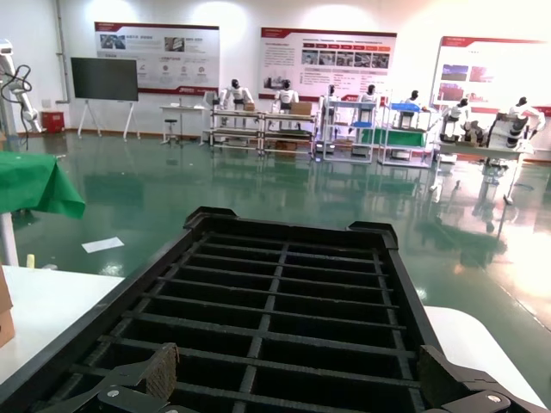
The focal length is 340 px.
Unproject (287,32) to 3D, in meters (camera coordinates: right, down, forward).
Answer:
(0.210, -3.759, 7.146)

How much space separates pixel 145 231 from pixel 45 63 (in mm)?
7198

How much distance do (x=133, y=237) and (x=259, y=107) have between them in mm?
5508

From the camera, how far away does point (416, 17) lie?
266.29 inches

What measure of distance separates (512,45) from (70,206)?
797.5 cm

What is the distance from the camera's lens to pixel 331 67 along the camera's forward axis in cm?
720.2

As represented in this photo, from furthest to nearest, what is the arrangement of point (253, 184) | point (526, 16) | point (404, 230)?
1. point (526, 16)
2. point (253, 184)
3. point (404, 230)

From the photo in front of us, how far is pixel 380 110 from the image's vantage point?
7110mm

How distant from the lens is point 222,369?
30.6 cm

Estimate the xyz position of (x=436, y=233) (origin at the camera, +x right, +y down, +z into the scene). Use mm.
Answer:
(1611, 255, 3409)

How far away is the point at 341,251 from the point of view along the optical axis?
546mm

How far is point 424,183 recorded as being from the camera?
5.653 meters

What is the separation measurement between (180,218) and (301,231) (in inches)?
111.98

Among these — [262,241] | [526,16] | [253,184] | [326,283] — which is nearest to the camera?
[326,283]

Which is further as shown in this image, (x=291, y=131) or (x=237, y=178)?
(x=291, y=131)

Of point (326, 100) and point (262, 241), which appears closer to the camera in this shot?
point (262, 241)

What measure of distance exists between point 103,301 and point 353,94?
24.971ft

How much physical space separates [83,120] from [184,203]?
5841mm

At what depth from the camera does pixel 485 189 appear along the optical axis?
5482 millimetres

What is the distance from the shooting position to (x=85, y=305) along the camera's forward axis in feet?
1.907

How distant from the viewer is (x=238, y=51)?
734.1 cm

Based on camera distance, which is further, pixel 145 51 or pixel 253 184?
pixel 145 51

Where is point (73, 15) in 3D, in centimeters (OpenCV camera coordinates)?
(-454.0, -429.8, 743.2)
